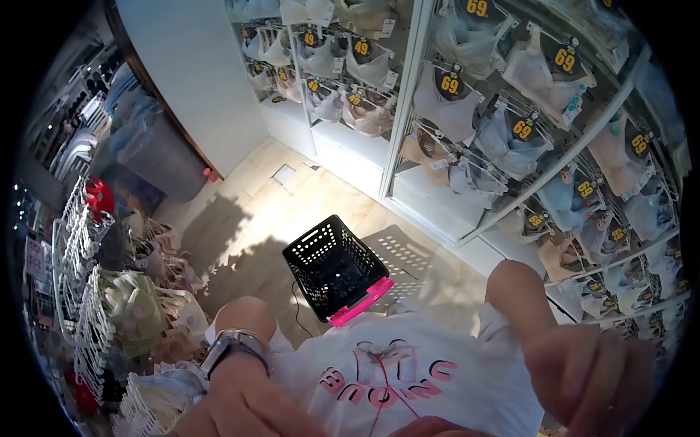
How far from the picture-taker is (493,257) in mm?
1174

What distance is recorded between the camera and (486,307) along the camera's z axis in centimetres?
28.2

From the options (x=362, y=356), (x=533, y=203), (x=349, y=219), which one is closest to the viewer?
(x=362, y=356)

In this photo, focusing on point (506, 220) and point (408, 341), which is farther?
point (506, 220)

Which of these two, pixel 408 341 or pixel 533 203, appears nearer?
pixel 408 341

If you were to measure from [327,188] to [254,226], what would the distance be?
650 millimetres

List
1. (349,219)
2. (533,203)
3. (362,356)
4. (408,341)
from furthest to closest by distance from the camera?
(349,219), (533,203), (408,341), (362,356)

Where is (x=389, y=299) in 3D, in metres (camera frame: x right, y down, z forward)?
(0.226, 0.479, 1.397)

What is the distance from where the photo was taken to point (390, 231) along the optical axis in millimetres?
1629

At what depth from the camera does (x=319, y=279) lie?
144.2 centimetres

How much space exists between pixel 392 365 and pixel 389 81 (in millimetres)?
980

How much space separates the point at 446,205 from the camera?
1.250m

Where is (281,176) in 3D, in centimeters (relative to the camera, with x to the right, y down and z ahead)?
(-60.4, -41.6, 176.5)

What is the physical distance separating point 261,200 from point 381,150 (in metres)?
1.055

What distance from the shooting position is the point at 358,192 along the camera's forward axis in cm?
170.1

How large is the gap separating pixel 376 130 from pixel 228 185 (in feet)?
4.521

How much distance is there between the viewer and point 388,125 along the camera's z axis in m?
1.135

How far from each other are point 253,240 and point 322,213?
0.567m

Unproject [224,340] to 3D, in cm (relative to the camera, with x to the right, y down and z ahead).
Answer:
(-10.2, 9.0, 13.8)

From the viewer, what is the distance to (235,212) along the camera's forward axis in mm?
1664

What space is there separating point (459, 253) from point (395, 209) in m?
0.577

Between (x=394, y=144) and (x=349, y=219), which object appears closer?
(x=394, y=144)

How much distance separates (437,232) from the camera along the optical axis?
1.514 m
